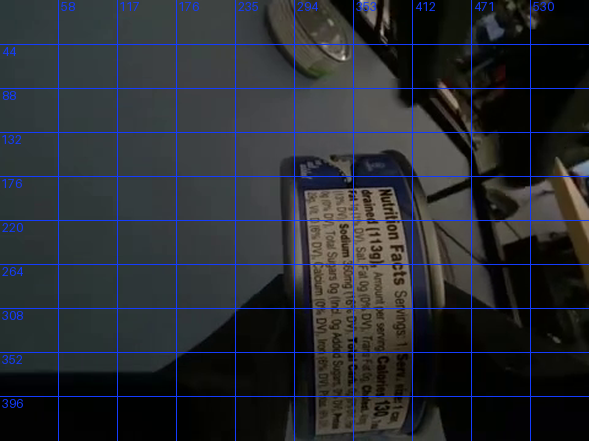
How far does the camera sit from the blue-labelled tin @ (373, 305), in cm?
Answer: 8.3 cm.
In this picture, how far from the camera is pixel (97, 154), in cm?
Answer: 19.7 cm.
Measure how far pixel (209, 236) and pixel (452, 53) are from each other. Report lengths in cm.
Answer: 17.0 cm.
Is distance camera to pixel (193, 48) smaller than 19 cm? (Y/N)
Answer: N.
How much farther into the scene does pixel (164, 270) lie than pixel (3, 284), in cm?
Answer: 4.9 cm.
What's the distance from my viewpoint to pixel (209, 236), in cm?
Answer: 22.7 cm.
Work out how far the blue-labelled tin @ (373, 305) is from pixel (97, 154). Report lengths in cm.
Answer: 16.7 cm.
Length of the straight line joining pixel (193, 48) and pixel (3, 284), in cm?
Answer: 19.4 cm.
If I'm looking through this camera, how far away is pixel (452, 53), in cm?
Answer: 8.5 cm.
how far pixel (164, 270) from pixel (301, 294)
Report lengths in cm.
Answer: 13.3 cm.
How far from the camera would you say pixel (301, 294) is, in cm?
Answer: 8.4 cm.
